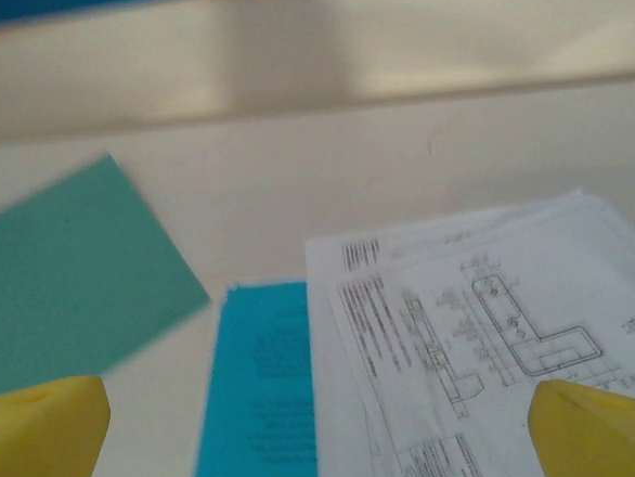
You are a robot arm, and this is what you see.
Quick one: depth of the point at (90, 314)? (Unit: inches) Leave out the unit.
13.0
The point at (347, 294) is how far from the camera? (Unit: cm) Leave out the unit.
30.1
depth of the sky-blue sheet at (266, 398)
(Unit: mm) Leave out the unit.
259
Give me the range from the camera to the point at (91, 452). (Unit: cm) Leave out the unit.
8.8
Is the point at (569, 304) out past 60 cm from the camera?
Nope.
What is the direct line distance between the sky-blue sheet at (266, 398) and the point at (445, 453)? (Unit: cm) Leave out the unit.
10.7
